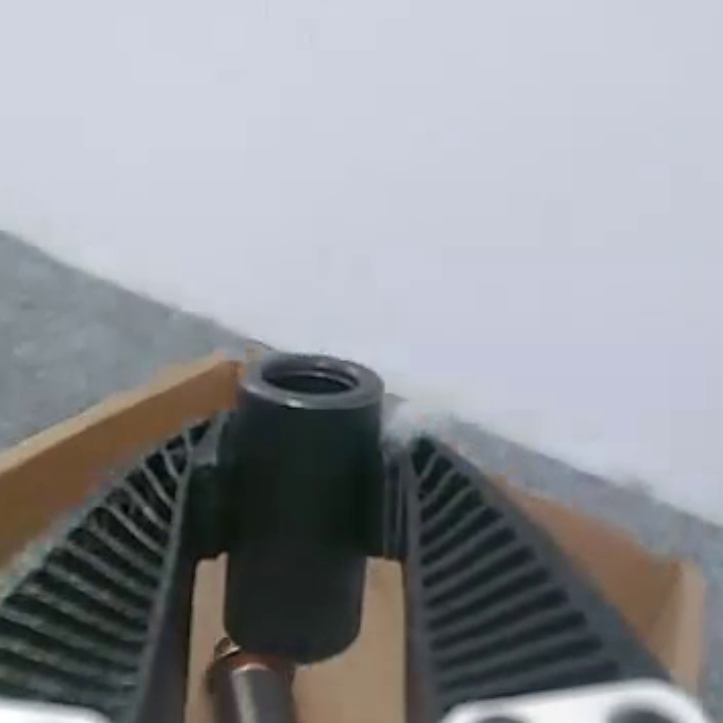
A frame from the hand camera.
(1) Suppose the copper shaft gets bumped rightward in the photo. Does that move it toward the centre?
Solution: yes
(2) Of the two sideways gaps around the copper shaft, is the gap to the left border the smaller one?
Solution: yes
